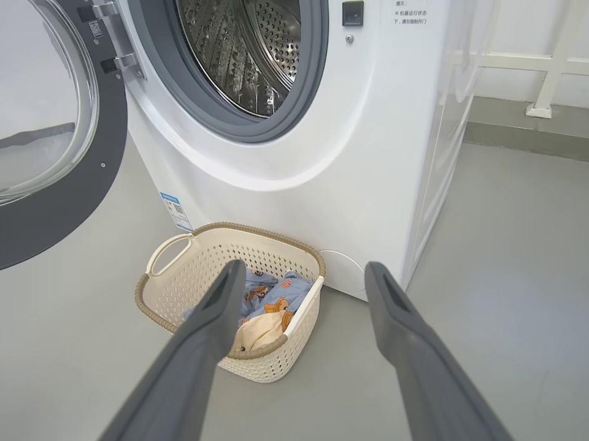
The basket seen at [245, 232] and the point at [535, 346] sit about 50.6 cm from each other.
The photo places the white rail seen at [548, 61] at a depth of 83.2 cm.
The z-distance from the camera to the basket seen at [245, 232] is 56.9 cm.
